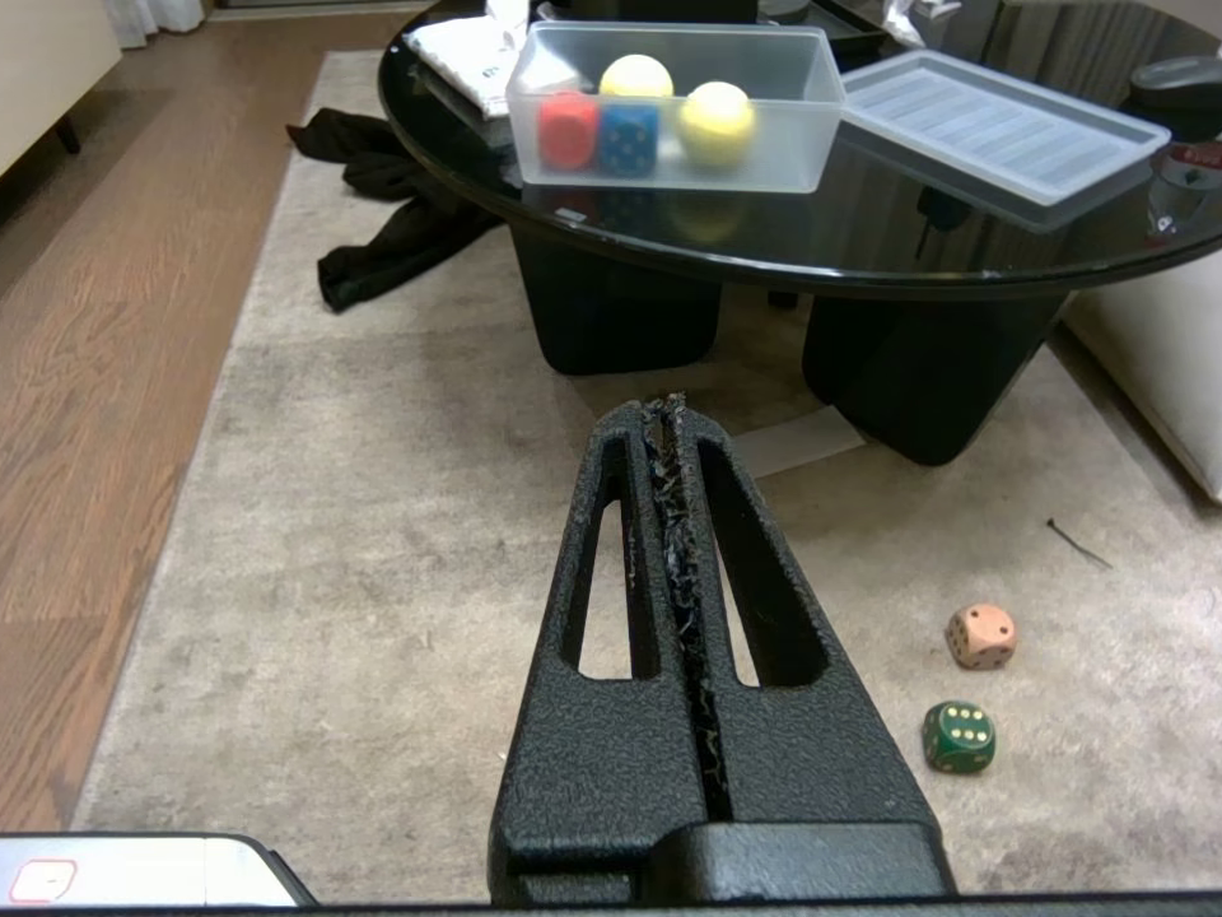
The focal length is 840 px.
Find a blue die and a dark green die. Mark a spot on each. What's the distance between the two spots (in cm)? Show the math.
Blue die: at (628, 125), depth ≈ 62.5 cm
Dark green die: at (961, 736), depth ≈ 71.3 cm
Difference in the image plane ≈ 57.1 cm
Depth difference = 71.3 - 62.5 = 8.8 cm
Total distance = sqrt(difference in the image plane^2 + depth difference^2) = sqrt(57.1^2 + 8.8^2) = 57.8 cm
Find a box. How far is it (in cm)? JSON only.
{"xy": [769, 59], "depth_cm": 72.7}
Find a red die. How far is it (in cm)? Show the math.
Location: (565, 110)
Edge pixels: (567, 92), (567, 168)
Apparent span = 168 - 92 = 76 px
Actual span ≈ 5.7 cm
Distance = focal length * actual span / apparent span = 840 * 5.7 / 76 = 63.0 cm
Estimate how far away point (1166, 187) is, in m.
0.657
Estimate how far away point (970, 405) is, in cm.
90.5
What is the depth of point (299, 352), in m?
1.198
